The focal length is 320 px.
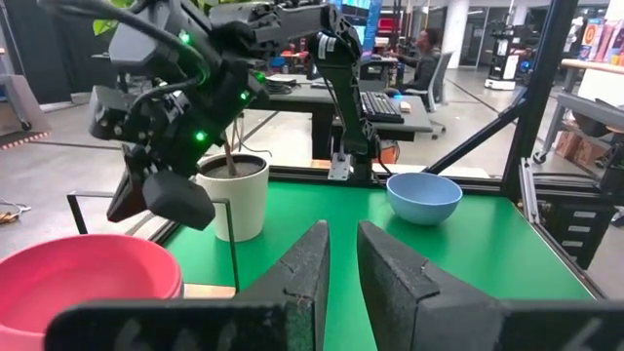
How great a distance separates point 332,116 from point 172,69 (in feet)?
3.258

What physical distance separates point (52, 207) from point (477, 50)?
5.795 metres

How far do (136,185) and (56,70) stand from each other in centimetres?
640.0

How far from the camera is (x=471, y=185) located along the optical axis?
0.805 metres

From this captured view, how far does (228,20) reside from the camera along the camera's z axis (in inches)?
11.92

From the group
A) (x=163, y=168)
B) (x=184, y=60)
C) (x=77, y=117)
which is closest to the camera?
(x=184, y=60)

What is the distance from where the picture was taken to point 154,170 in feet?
1.027

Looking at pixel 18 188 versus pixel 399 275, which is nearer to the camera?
pixel 399 275

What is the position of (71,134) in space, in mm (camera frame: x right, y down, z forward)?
(-3300, -613, 4241)

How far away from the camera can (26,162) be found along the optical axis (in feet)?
11.020

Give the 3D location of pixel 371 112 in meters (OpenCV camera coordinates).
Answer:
(0.215, -0.251, 1.191)

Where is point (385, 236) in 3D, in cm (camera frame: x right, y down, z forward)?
(2.0, 1.7, 9.1)

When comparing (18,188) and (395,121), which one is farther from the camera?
(18,188)

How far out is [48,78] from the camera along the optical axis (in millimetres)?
4954

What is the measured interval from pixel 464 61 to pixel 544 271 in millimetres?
5415

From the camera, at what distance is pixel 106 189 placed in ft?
9.196

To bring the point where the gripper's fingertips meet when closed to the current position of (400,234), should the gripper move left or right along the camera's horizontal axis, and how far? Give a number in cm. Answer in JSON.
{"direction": "right", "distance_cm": 15.9}

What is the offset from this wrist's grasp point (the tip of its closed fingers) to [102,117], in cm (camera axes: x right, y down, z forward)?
(-18.6, -7.0, 15.1)

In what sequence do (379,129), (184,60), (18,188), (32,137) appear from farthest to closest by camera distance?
1. (32,137)
2. (18,188)
3. (379,129)
4. (184,60)

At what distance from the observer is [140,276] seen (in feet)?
1.124

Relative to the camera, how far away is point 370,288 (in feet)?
0.286

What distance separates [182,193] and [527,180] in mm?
747

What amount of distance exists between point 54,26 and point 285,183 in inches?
241.14

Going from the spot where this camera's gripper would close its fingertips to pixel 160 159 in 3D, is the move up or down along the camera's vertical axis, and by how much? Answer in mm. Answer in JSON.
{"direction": "up", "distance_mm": 39}

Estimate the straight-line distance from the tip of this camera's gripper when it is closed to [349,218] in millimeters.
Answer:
575

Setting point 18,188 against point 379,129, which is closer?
point 379,129

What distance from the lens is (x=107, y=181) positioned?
9.670ft
